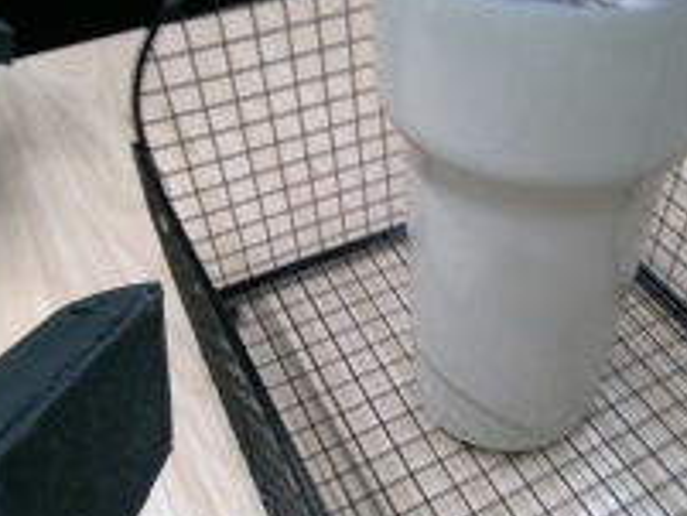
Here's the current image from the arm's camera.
Find a white tumbler. Give the pixel, then the depth in centimeters.
=> 545,162, 18 cm
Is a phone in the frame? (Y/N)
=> N
